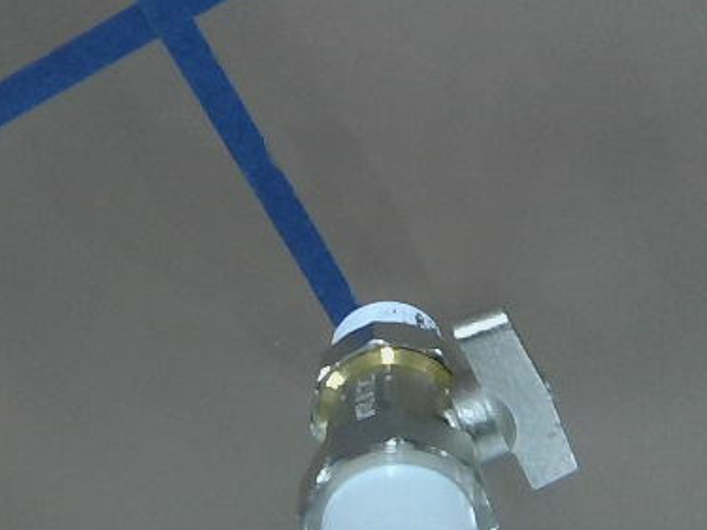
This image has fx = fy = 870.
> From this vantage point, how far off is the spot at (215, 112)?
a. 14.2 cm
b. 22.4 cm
b
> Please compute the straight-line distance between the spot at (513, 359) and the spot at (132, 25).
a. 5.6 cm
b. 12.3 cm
b
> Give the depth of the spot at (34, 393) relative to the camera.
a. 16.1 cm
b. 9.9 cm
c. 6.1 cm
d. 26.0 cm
d
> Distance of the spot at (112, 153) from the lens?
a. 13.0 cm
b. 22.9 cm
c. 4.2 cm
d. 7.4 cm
b
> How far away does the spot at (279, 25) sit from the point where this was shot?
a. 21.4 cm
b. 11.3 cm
a
